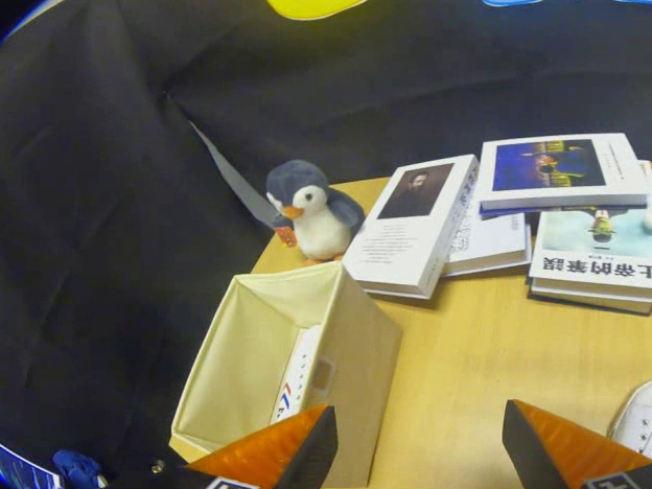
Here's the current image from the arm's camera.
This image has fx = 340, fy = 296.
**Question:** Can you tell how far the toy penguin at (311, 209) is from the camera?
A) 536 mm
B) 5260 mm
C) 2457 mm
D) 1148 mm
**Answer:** A) 536 mm

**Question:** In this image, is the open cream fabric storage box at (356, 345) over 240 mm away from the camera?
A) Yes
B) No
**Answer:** A) Yes

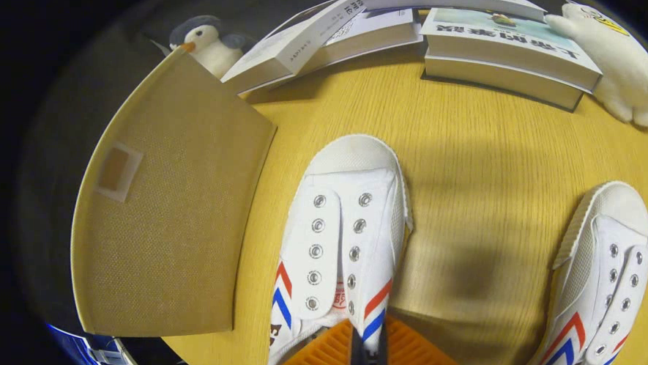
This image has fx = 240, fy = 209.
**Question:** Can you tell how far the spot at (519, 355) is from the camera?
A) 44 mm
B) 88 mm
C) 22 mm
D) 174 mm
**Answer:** B) 88 mm

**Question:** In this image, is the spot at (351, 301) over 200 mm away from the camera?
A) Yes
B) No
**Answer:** B) No

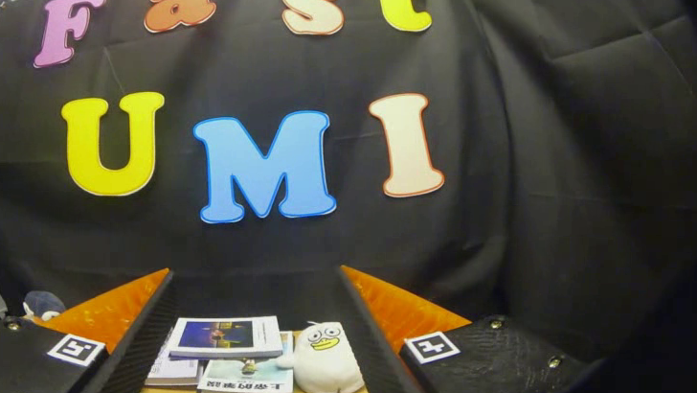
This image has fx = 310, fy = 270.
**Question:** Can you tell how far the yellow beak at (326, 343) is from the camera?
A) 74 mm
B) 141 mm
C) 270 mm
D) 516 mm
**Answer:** D) 516 mm

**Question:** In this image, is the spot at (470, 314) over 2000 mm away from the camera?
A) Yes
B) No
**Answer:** B) No

